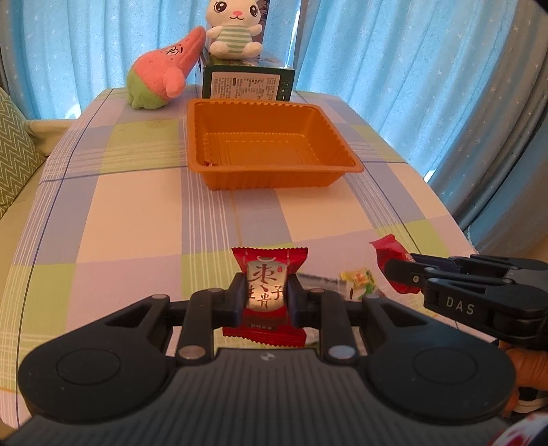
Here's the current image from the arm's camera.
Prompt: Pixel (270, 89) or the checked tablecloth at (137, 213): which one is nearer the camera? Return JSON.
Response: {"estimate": "checked tablecloth at (137, 213)"}

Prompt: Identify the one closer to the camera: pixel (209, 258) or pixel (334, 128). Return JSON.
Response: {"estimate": "pixel (209, 258)"}

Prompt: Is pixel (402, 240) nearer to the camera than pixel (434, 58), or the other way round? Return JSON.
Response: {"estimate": "pixel (402, 240)"}

